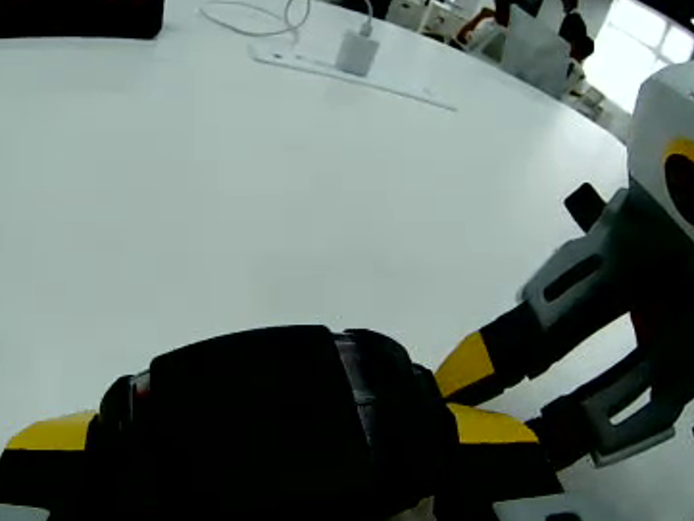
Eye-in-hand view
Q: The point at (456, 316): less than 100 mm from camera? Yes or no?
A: no
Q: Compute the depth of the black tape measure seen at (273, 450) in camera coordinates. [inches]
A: 2.4 in
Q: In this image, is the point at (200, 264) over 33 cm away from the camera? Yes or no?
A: no
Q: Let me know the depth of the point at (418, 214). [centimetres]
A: 29.8 cm
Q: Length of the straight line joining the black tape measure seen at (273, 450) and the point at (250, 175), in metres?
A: 0.219 m
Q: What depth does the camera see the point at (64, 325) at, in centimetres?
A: 13.6 cm
